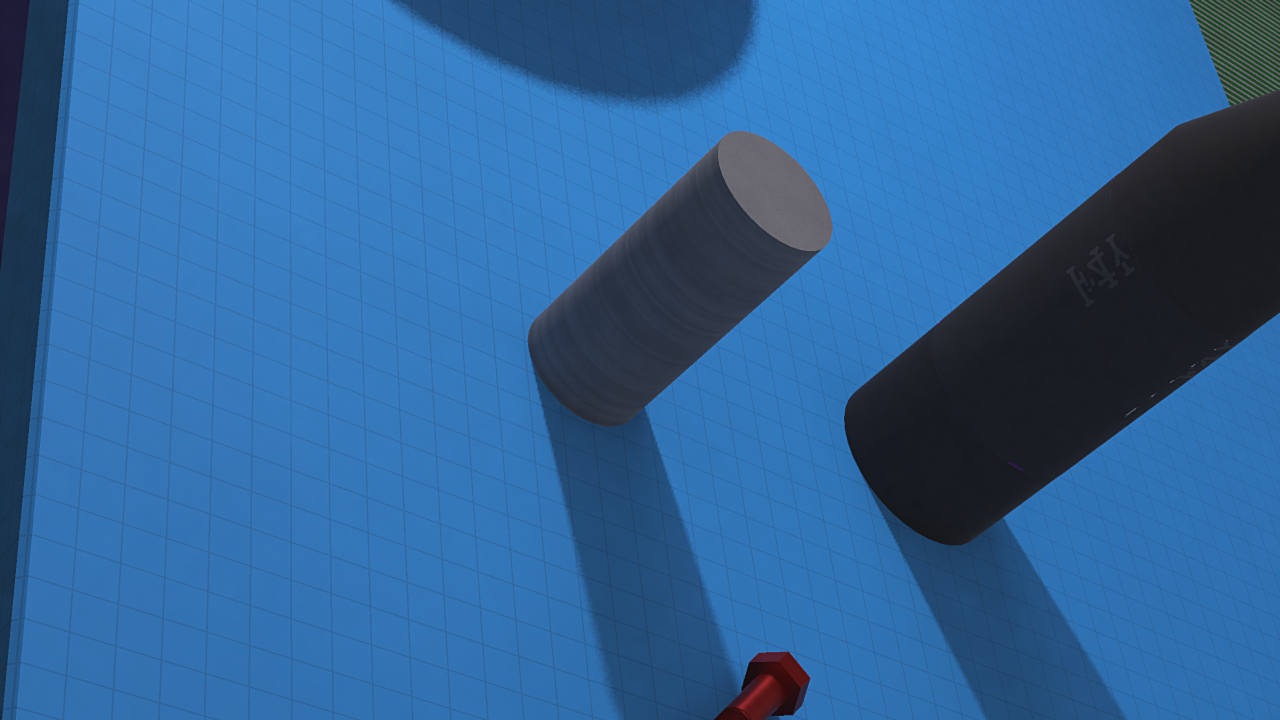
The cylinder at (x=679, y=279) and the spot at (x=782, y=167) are 42 mm apart.
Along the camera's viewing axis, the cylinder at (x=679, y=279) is 599 mm out.
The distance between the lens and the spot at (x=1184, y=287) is 637 mm.
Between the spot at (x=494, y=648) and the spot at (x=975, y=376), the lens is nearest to the spot at (x=494, y=648).
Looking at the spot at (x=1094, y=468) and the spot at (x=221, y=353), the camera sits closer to the spot at (x=221, y=353).
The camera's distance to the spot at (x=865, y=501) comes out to 698 mm.
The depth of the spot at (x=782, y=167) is 609 mm.
